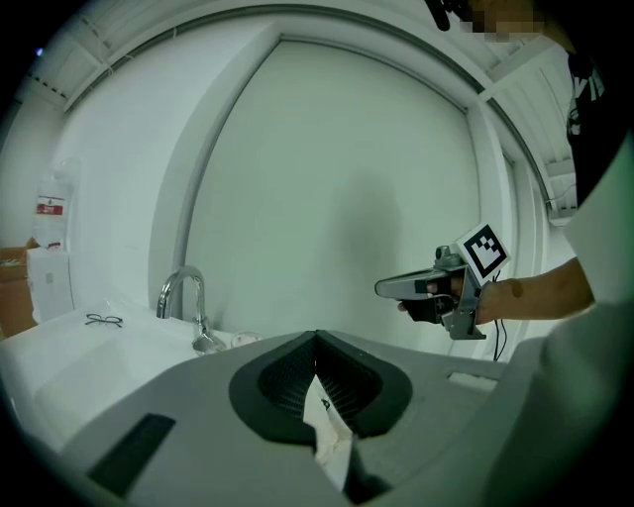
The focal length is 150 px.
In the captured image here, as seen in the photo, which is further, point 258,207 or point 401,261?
point 401,261

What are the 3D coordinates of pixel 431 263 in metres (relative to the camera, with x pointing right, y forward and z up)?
(0.532, 0.598, -0.044)

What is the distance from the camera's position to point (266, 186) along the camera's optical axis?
509mm

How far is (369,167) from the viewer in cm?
54.7

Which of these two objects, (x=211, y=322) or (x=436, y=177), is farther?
(x=436, y=177)

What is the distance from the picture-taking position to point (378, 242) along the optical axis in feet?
1.843

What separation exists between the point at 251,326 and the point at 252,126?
0.826 m

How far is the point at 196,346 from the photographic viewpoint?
0.728ft

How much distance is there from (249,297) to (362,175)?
0.644 metres

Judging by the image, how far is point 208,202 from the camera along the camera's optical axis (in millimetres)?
486

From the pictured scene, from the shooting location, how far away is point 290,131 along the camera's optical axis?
0.508 meters

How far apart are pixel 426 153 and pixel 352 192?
20.08 inches

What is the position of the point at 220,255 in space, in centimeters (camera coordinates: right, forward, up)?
(-35.9, 50.0, -0.6)

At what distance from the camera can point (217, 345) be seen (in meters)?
0.275

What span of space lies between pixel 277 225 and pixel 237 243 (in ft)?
0.536

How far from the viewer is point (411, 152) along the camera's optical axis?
569 millimetres
